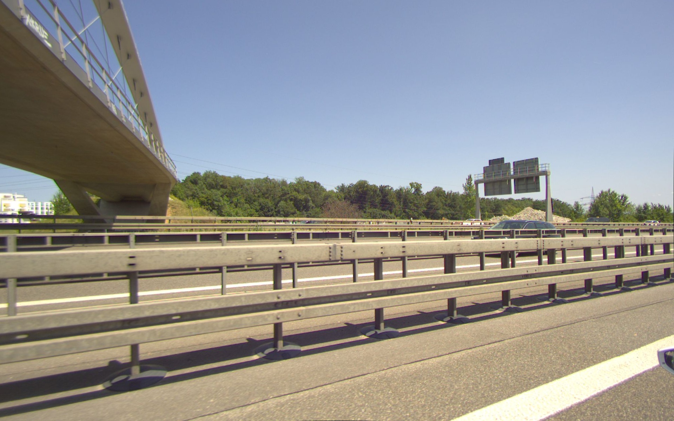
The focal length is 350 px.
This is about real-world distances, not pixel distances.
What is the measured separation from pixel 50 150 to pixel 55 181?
16.3 m

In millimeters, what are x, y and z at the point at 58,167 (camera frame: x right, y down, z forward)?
(-24573, -3824, 30237)

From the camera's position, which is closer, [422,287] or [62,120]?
[422,287]

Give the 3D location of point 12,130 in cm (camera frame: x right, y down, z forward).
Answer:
(-1687, -408, 1779)

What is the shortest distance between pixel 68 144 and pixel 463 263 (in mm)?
23768

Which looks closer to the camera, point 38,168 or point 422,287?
point 422,287

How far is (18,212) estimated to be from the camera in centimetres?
1703

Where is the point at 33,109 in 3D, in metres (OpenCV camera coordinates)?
(-12.66, -4.09, 14.29)

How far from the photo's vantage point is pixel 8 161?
26969 millimetres

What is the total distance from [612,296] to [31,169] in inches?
1639

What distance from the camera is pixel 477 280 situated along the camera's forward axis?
485 cm

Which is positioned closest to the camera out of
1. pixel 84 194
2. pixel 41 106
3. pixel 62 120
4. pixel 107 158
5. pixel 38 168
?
pixel 41 106

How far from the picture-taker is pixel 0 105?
1365cm

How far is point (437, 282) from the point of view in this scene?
4.48 metres

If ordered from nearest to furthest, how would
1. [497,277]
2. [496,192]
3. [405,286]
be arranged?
1. [405,286]
2. [497,277]
3. [496,192]

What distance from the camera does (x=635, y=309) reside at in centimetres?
560

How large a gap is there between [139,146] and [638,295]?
24568 millimetres

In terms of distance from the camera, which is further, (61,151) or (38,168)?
(38,168)

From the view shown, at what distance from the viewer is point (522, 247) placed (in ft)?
18.8

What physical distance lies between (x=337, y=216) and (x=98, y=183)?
32828 millimetres

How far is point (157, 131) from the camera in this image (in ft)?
101

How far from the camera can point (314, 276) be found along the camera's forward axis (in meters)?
8.36

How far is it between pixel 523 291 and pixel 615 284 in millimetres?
2430
